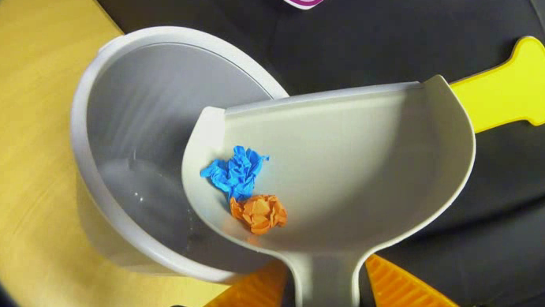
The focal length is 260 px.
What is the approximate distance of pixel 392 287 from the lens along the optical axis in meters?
0.084

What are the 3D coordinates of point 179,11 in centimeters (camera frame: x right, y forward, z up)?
(-18.3, 36.4, 27.8)

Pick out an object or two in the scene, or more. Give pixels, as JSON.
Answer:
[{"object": "white dustpan", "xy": [373, 171]}, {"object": "orange paper ball", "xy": [259, 212]}, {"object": "blue paper ball", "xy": [235, 171]}, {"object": "desktop", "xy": [10, 132]}, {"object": "open bin", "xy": [152, 116]}]

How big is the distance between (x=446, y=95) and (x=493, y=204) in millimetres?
405

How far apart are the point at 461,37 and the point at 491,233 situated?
1.396 ft

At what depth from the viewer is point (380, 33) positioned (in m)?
0.286

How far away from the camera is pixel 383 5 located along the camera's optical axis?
0.844 feet

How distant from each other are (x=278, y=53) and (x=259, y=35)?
4.6 cm

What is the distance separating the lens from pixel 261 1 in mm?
313

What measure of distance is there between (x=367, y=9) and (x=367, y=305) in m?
0.358

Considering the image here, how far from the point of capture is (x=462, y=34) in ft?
0.775

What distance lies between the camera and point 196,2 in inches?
13.56

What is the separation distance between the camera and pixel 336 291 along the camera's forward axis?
0.291ft

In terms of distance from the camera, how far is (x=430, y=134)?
147 millimetres

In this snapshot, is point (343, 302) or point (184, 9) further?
point (184, 9)

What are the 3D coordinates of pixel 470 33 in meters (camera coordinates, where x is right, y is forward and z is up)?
(0.262, 0.230, 0.192)

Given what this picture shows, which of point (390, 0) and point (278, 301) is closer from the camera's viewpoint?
point (278, 301)
